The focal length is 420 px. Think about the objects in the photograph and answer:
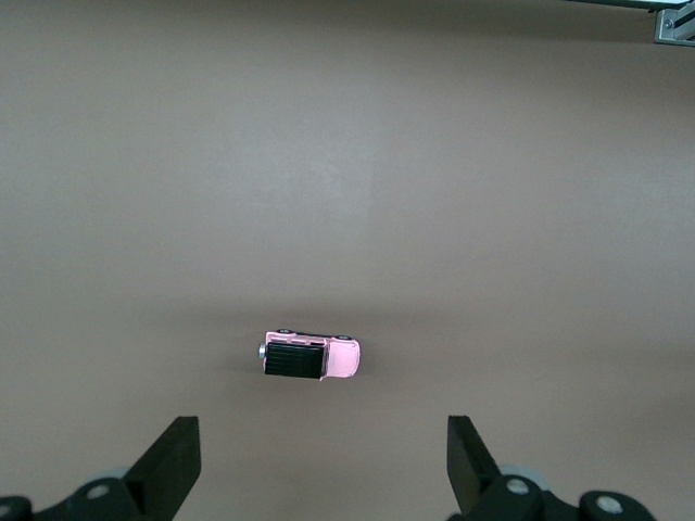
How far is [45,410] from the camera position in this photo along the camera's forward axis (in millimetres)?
561

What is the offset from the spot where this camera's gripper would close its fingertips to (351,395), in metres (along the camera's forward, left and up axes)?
(0.430, -0.011, -0.122)

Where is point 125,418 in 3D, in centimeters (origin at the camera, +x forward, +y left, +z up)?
(57.0, 30.8, -20.9)

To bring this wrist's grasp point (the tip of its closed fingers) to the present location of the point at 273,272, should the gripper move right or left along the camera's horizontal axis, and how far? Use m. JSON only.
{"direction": "left", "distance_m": 0.095}

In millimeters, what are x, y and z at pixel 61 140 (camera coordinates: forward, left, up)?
(537, 373, 161)

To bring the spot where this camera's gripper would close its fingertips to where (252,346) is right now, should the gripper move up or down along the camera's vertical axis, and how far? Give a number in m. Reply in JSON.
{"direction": "down", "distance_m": 0.050}

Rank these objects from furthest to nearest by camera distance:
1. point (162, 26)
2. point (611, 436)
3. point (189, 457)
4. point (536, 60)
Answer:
point (611, 436)
point (536, 60)
point (162, 26)
point (189, 457)

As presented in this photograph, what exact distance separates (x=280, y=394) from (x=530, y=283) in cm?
38.8

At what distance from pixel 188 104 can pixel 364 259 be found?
309 mm

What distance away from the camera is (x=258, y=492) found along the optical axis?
59.3 cm

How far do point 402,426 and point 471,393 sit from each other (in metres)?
0.111

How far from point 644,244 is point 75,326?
0.807m

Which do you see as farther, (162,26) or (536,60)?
(536,60)

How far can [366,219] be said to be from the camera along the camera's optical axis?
1.892 ft

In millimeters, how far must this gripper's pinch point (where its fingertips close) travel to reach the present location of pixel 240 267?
431

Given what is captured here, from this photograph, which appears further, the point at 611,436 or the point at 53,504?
the point at 611,436

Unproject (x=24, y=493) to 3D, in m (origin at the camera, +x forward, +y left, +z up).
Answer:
(0.565, 0.440, -0.308)

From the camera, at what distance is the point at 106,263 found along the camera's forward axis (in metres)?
0.553

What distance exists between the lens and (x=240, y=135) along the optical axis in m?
0.554

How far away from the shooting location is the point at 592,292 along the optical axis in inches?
24.04

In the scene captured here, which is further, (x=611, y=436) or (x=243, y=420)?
(x=611, y=436)

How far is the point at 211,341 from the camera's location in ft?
1.878

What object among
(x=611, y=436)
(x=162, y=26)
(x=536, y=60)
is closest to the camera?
(x=162, y=26)

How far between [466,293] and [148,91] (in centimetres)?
50.5

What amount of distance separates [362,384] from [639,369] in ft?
1.371

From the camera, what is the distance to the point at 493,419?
0.613m

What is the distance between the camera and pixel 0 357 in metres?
0.551
